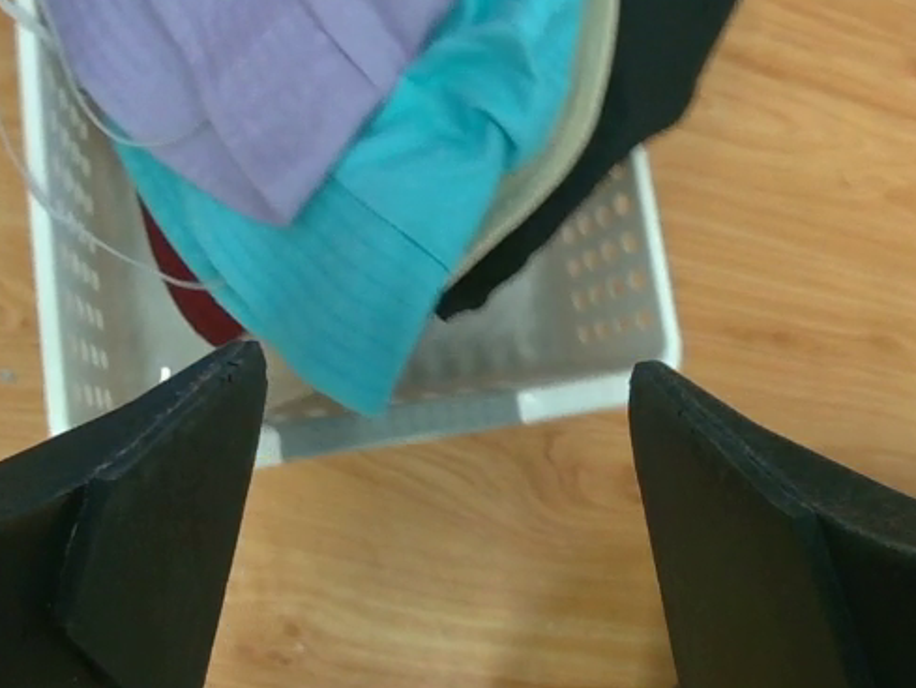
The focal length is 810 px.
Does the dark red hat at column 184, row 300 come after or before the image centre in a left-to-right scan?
Before.
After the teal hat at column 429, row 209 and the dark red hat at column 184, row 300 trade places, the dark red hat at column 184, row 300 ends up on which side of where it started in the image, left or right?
Right.
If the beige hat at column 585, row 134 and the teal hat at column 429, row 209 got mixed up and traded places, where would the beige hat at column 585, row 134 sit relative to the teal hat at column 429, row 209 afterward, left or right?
Left.
